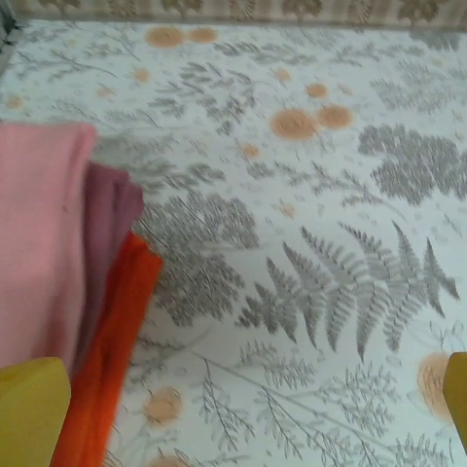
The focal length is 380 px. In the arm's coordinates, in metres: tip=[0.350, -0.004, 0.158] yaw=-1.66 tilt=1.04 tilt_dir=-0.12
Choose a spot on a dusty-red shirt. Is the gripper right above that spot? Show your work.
Dusty-red shirt: pixel (111, 219)
Going straight down, the gripper lands at: (241, 435)
Error right in the image ~ -0.072 m
Error up in the image ~ 0.095 m
Image right, in the arm's axes = (cos(yaw), sin(yaw)) = (cos(-1.66), sin(-1.66)) = (-0.089, -0.996)
Image up, in the arm's axes = (-sin(yaw), cos(yaw)) = (0.996, -0.089)
Move = error right * image right + error up * image up = -0.072 * (-0.089, -0.996) + 0.095 * (0.996, -0.089) = (0.101, 0.063) m
New position = tip + move = (0.350, -0.004) + (0.101, 0.063) = (0.451, 0.059) m
Distance to move = sqrt(0.101**2 + 0.063**2) = 0.119 m
Lined up (within 0.02 m)? 0.119 >= 0.02, so no
